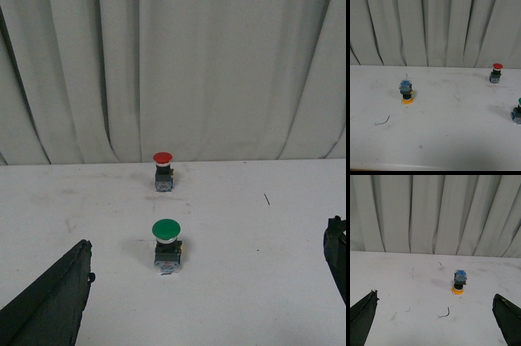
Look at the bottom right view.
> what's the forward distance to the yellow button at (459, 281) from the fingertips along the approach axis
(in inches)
10.9 inches
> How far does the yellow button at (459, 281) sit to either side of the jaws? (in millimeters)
right: 114 millimeters
